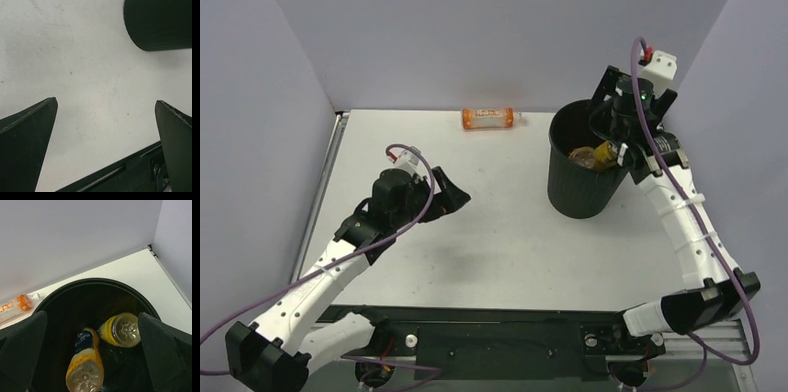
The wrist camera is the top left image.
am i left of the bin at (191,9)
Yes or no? Yes.
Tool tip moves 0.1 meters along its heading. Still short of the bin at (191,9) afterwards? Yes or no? Yes.
